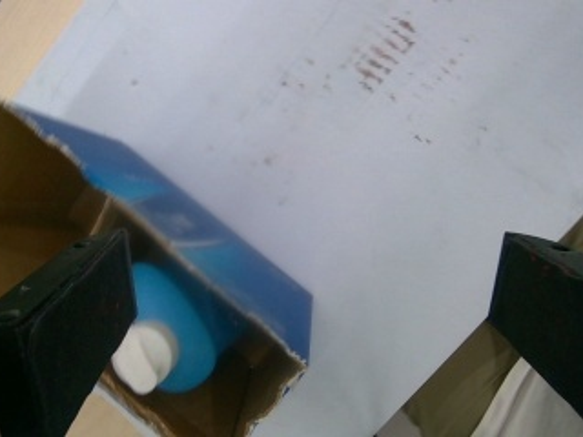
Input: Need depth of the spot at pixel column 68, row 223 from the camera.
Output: 38.4 cm
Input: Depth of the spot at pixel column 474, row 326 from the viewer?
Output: 38.9 cm
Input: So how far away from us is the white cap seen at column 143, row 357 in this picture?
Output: 19.3 cm
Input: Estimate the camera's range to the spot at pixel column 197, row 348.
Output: 22.5 cm
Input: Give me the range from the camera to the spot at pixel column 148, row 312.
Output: 21.3 cm
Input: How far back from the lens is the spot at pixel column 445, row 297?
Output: 38.8 cm
